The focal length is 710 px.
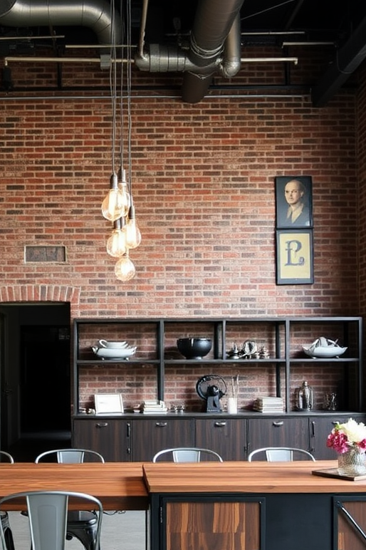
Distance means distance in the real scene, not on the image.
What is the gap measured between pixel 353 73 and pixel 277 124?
0.93 metres

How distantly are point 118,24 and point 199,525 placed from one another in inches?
206

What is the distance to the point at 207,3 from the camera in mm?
5697

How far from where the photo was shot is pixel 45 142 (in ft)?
26.3

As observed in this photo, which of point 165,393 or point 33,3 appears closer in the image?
point 33,3

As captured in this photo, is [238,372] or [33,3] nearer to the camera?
[33,3]

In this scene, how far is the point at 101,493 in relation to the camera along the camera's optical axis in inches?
136

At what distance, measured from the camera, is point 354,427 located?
12.0 ft

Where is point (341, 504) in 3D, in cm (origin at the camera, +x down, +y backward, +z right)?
(111, -342, 77)

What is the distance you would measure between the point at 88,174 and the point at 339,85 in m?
2.79

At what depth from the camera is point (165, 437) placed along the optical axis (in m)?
7.10

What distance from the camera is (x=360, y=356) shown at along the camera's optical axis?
759 centimetres

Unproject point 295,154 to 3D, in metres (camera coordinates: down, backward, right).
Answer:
(-1.34, -8.27, 1.25)

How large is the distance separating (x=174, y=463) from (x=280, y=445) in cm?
312

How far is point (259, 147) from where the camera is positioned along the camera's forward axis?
8.23m

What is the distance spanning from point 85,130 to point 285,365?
342cm

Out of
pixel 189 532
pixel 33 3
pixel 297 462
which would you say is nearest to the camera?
pixel 189 532

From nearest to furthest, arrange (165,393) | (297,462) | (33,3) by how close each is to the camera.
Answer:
1. (297,462)
2. (33,3)
3. (165,393)

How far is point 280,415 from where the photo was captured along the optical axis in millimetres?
7248

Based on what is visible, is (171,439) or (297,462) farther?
(171,439)

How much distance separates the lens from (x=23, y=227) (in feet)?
25.9

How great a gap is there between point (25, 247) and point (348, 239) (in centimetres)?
363

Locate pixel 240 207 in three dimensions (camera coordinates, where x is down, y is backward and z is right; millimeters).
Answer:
(-740, -8139, 631)
